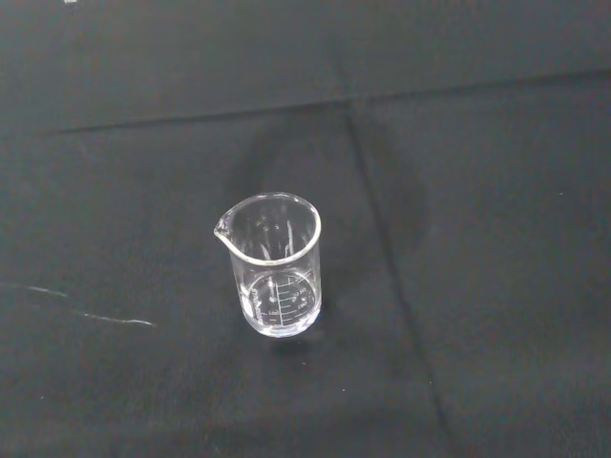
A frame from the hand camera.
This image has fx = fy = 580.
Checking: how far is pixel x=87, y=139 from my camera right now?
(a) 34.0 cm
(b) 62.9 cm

b

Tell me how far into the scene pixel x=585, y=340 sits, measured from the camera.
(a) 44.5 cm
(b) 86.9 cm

a

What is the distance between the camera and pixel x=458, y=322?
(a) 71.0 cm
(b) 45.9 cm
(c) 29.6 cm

b

